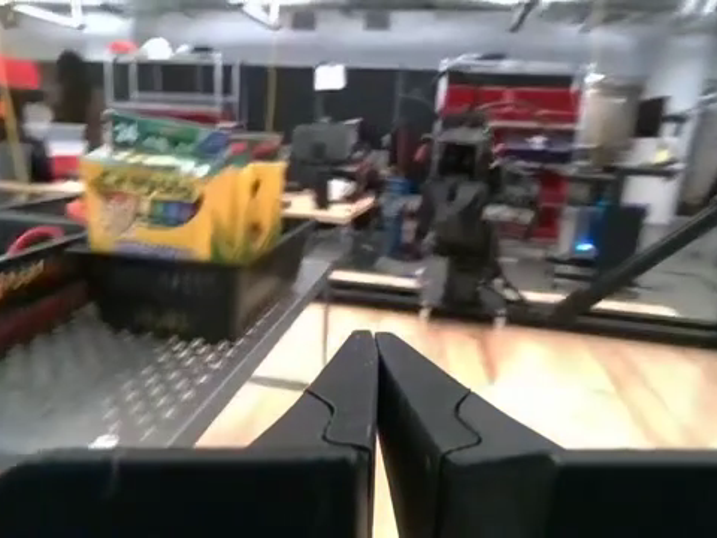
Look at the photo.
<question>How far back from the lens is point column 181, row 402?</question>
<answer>Roughly 8.4 inches from the viewpoint.</answer>
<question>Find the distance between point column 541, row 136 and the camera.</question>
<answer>158.6 inches, roughly.</answer>
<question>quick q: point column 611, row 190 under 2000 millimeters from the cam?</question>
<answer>No</answer>
